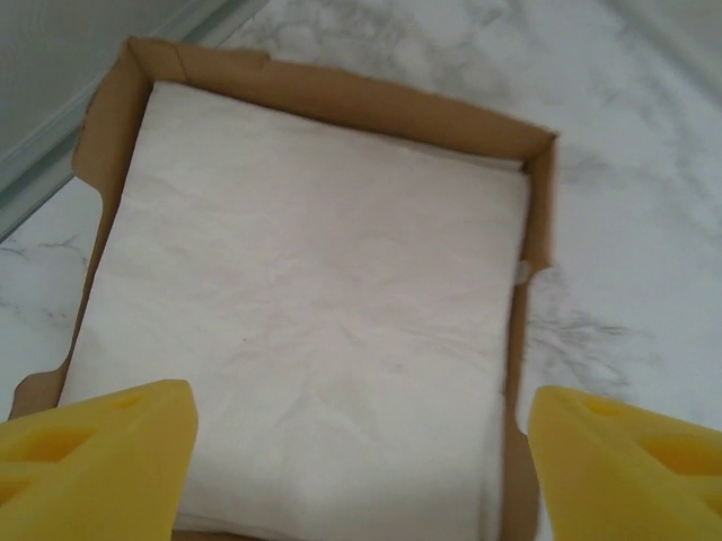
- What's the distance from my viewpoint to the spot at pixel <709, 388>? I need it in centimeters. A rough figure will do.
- approximately 26 cm
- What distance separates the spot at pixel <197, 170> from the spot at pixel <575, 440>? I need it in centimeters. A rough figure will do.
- approximately 20 cm
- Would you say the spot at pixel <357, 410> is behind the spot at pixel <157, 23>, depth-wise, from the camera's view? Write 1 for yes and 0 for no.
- 0
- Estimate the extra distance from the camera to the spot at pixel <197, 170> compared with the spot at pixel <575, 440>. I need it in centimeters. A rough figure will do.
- approximately 14 cm
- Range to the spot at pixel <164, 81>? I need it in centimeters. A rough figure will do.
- approximately 21 cm
